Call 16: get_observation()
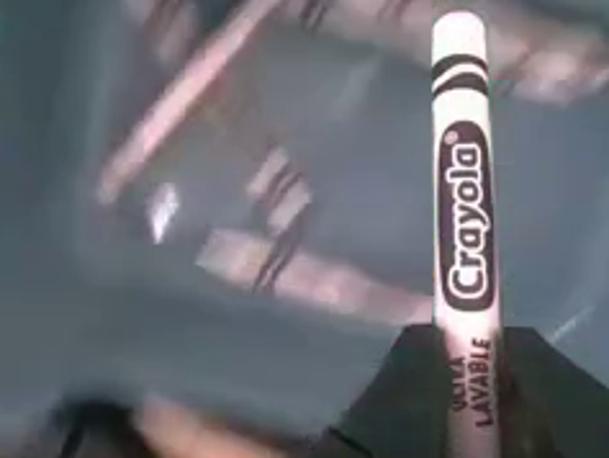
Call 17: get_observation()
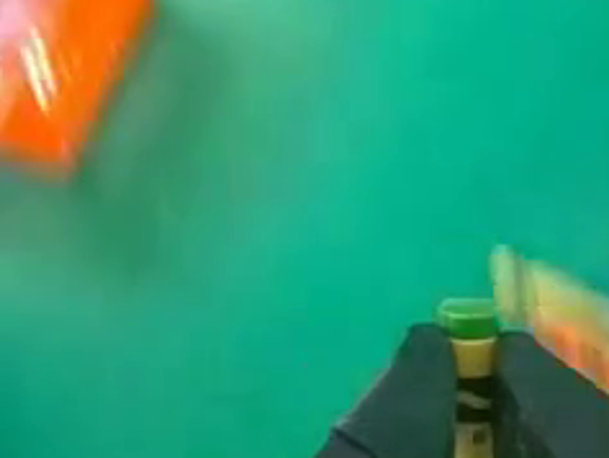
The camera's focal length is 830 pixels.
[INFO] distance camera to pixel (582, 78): 271 mm
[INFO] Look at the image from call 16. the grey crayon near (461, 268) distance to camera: 103 mm
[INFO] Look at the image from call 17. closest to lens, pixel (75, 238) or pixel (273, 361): Pixel (273, 361)
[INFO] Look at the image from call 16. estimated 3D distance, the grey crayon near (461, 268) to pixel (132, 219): 178 mm
